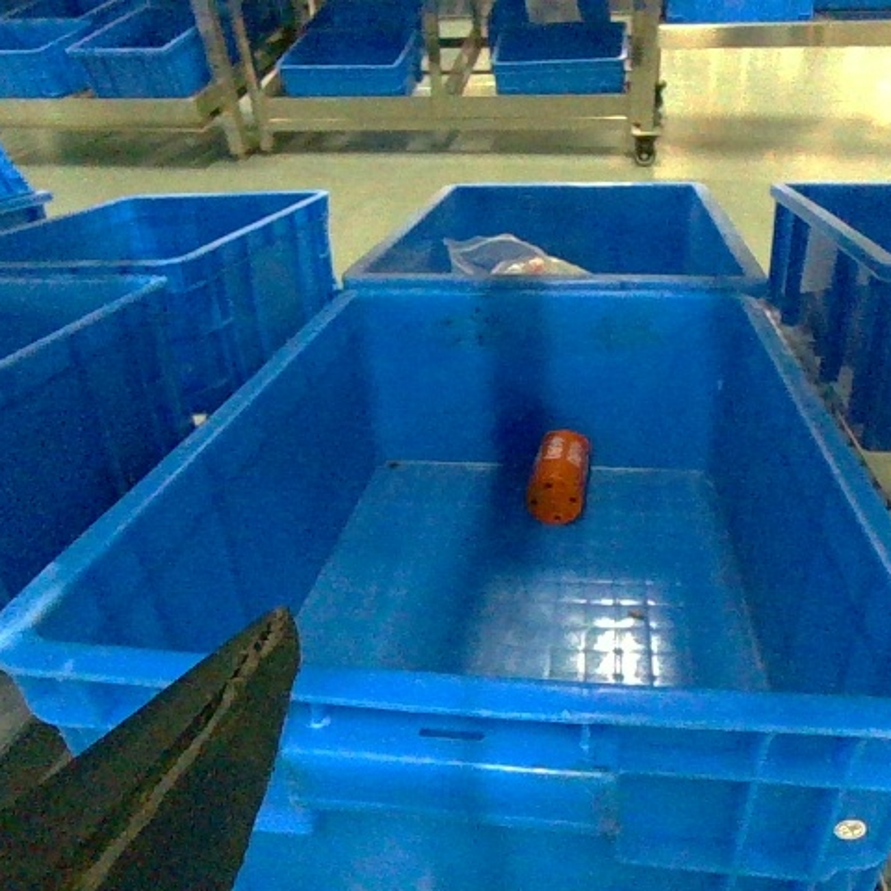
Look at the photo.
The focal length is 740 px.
the small orange cylinder at [561, 464] width (centimetres)	4
